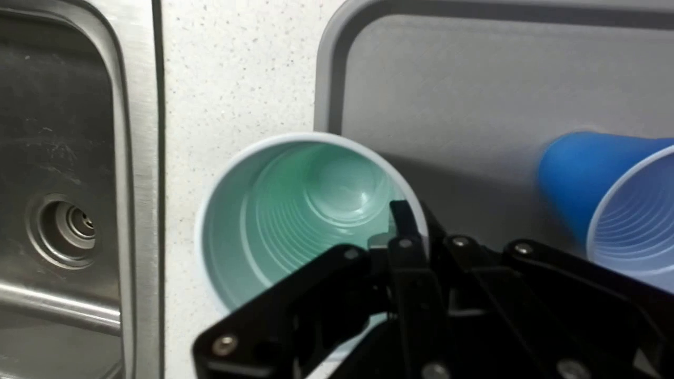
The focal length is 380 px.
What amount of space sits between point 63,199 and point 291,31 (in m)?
0.436

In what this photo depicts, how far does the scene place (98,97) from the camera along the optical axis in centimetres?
46.0

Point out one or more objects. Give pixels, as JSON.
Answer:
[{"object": "green cup", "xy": [284, 206]}]

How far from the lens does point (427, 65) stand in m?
0.282

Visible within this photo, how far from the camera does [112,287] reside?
544 mm

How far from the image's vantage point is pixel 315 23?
28.6 centimetres

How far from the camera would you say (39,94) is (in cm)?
47.3

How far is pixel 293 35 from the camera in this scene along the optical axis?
290mm

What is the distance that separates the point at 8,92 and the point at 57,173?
112 mm

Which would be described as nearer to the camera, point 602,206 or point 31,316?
point 602,206

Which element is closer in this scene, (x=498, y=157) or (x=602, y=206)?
(x=602, y=206)

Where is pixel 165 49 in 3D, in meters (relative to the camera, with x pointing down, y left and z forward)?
(-0.108, 0.139, 0.306)

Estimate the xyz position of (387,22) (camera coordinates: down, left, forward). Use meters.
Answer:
(-0.117, -0.034, 0.277)

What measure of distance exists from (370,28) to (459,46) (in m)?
0.065

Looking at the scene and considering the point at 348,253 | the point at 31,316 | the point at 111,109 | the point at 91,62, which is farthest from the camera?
the point at 31,316

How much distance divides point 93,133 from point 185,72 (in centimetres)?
24.9

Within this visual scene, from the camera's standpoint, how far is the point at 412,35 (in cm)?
27.7

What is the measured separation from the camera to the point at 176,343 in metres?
0.401
